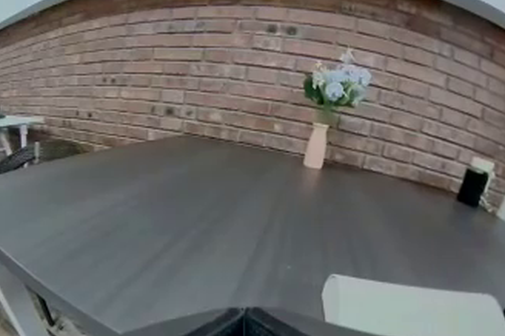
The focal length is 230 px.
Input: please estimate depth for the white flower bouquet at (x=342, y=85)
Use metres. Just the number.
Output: 0.522
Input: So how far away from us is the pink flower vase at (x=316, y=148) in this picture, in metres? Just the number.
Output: 0.666
